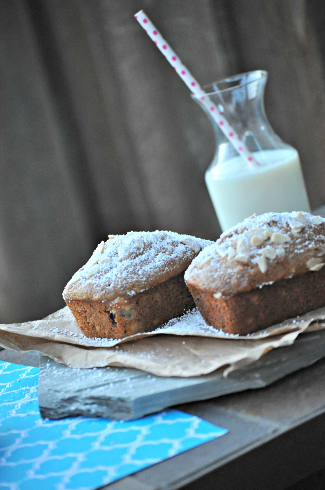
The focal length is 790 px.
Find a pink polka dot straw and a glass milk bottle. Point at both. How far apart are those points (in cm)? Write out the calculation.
Pink polka dot straw: pixel (193, 85), depth ≈ 60.5 cm
Glass milk bottle: pixel (265, 149), depth ≈ 62.9 cm
Difference in the image plane ≈ 7.4 cm
Depth difference = 62.9 - 60.5 = 2.4 cm
Straight-line distance = √(difference in the image plane² + depth difference²) = √(7.4² + 2.4²) = 7.8 cm
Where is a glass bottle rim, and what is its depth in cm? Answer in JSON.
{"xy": [233, 82], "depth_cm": 61.5}
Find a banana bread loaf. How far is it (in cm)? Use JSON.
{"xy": [132, 283], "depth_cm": 47.8}
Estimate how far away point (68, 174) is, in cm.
74.8
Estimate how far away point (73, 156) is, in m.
0.760
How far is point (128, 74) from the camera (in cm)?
78.8
